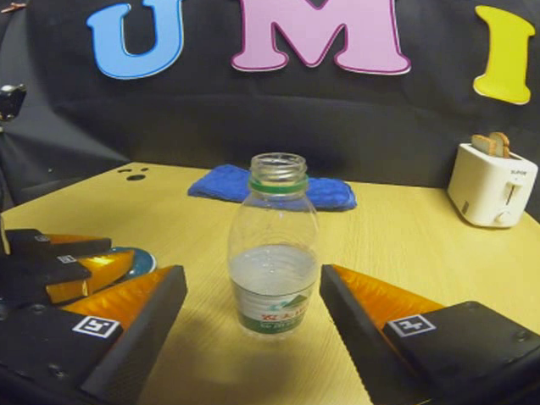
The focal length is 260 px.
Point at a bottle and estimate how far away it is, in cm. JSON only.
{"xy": [275, 227], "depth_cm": 15.4}
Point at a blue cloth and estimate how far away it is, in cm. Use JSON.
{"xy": [223, 185], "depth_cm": 55.1}
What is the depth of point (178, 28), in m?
0.475
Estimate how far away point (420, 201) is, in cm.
49.3
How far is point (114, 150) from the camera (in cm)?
75.4
